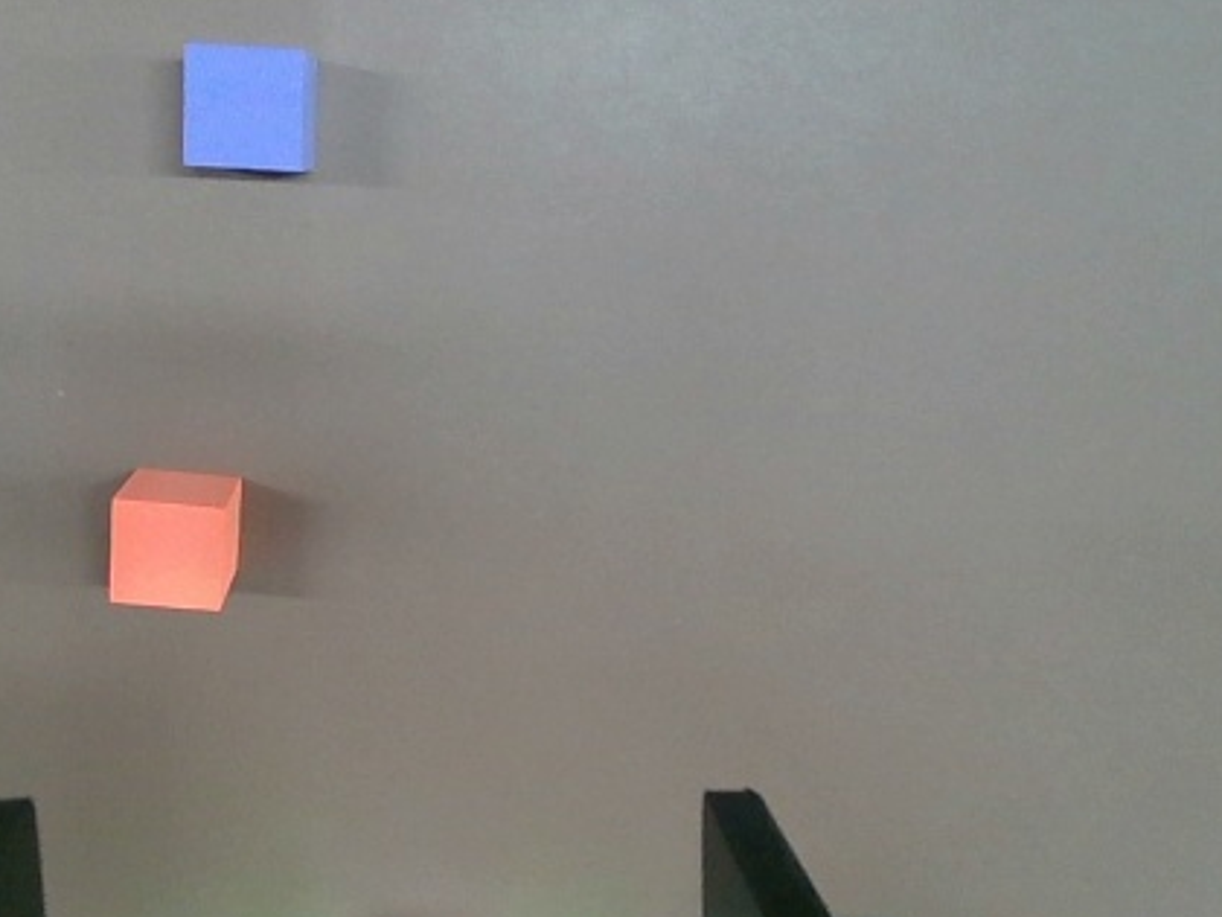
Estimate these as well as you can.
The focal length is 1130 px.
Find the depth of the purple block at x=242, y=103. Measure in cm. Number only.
56.5
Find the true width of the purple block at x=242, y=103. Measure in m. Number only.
0.069
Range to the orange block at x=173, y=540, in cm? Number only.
61.5
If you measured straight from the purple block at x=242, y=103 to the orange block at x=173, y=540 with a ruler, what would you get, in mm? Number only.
236
